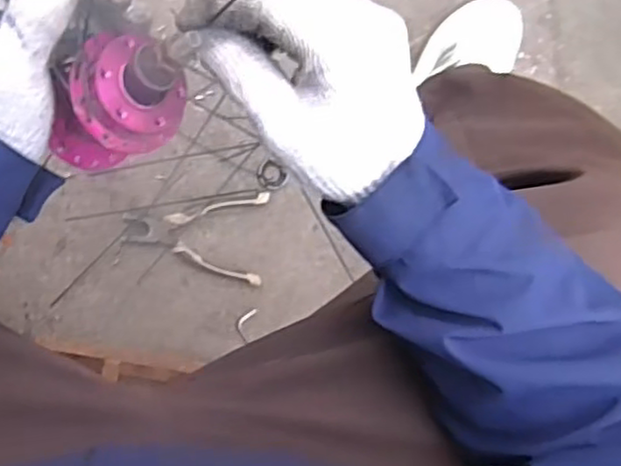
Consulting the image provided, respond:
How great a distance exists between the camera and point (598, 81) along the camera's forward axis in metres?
1.042

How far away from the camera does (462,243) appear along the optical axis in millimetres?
364

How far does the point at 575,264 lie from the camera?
0.410 metres

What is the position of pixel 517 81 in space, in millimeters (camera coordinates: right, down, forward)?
(197, -152, 710)

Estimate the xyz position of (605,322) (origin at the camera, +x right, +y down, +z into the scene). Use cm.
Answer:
(14.8, 4.6, 38.6)

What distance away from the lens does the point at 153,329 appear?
844mm

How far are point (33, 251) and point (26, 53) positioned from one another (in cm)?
56.2

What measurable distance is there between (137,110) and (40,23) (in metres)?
0.068

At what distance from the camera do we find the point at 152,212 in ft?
2.725

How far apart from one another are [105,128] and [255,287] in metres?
0.558

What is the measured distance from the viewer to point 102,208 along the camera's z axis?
0.824 metres

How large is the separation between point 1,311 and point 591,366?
662 mm

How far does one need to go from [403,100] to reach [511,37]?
638 millimetres

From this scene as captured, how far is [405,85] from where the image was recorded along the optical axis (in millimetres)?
357

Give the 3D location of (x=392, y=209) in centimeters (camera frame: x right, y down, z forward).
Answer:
(3.9, -1.2, 35.8)

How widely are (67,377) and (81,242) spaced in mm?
414

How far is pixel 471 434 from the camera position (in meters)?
0.429

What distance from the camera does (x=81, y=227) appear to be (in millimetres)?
814
